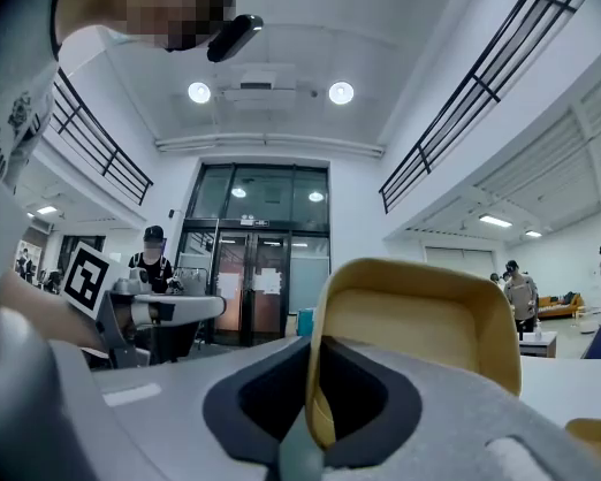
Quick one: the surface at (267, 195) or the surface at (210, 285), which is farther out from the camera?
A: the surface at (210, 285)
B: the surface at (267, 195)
B: the surface at (267, 195)
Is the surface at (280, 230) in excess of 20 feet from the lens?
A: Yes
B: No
B: No
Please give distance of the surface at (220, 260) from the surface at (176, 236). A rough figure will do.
4 feet.
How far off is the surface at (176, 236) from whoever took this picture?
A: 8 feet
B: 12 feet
B: 12 feet
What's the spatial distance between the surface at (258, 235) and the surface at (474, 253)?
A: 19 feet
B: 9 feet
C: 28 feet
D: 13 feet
A: 19 feet
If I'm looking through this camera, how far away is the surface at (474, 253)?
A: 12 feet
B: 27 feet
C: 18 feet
A: 12 feet
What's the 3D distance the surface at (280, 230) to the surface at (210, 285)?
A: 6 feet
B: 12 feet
A: 6 feet
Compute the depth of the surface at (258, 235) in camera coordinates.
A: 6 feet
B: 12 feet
B: 12 feet
